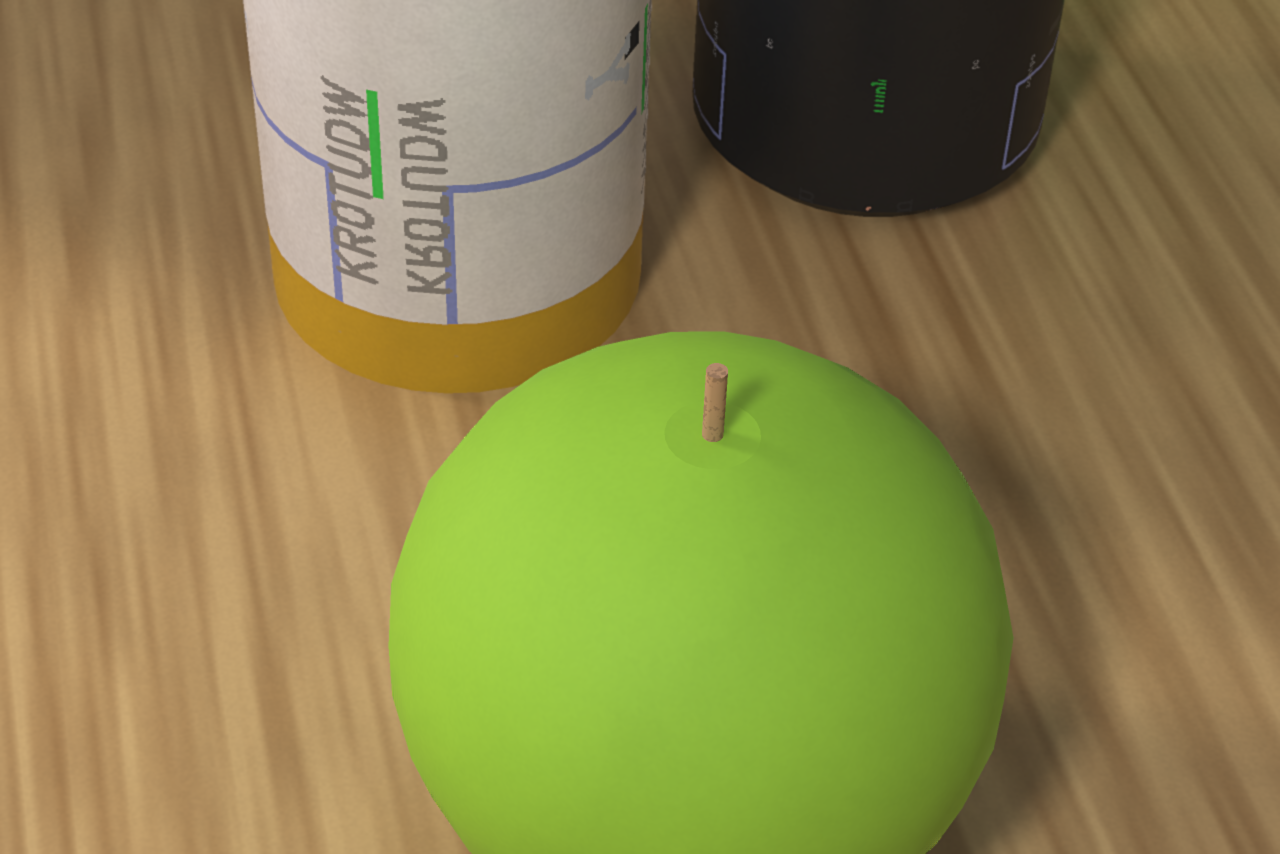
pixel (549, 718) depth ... 273mm
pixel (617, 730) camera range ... 270mm
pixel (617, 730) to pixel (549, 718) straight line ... 8mm
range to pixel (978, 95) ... 399mm
